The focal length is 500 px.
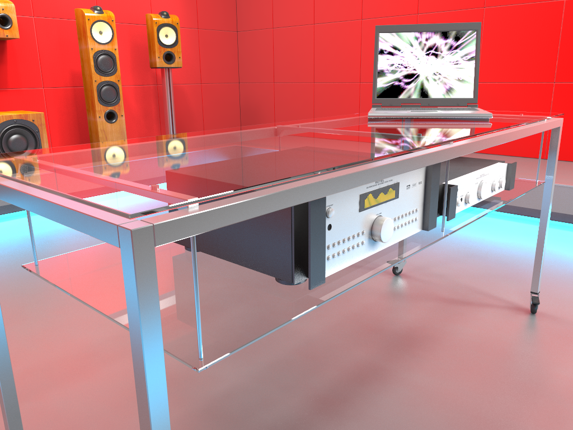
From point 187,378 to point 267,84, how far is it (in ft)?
12.8

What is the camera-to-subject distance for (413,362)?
146 centimetres

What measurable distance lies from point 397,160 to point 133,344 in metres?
0.52

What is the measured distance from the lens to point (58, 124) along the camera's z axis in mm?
3859

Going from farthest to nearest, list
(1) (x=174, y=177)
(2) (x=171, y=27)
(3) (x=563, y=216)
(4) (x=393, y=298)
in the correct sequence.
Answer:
(2) (x=171, y=27) > (3) (x=563, y=216) > (4) (x=393, y=298) > (1) (x=174, y=177)

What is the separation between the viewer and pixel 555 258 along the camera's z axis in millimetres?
2261

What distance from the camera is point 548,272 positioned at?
2.10m

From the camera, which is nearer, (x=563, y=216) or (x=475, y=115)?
(x=475, y=115)

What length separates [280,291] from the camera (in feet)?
2.64

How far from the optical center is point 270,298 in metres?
0.78

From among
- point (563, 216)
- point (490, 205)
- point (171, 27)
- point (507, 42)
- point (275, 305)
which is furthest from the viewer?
point (171, 27)

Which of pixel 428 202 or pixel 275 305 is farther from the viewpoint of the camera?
pixel 428 202

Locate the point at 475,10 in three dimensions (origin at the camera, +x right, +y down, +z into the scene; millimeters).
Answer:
(1315, -1424, 3455)

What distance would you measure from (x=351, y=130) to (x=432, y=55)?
2.12 feet

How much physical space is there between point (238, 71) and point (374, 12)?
5.48 feet

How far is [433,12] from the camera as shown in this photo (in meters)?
3.65

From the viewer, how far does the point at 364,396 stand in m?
1.31

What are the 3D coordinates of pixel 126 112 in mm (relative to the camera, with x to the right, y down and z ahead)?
(-1376, -879, 4273)

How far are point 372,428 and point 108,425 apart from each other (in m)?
0.64

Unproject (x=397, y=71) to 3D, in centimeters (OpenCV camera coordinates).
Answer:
(37, -48, 166)

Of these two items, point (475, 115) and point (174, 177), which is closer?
point (174, 177)

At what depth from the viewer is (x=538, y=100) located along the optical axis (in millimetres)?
3309

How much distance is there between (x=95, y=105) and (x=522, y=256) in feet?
9.56
